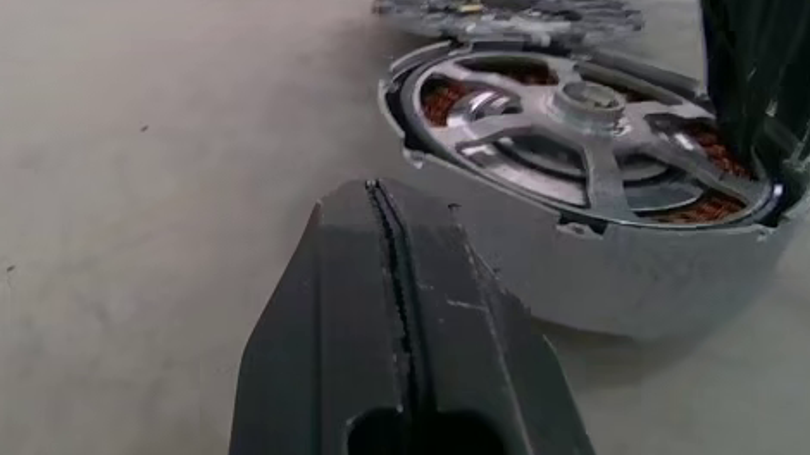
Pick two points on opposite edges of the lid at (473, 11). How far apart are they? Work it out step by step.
True size ≈ 10.1 cm
Edges: (373, 5), (643, 22)
Apparent size = sqrt((643 - 373)^2 + (22 - 5)^2) = 271 px
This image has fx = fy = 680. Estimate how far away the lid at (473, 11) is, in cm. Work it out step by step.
Depth = focal length * true size / apparent size = 680 * 10.1 / 271 = 25.3 cm
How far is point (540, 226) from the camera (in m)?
0.132
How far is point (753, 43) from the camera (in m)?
0.141
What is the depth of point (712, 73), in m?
0.154
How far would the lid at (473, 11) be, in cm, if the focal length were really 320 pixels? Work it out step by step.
Depth = focal length * true size / apparent size = 320 * 10.1 / 271 = 11.9 cm
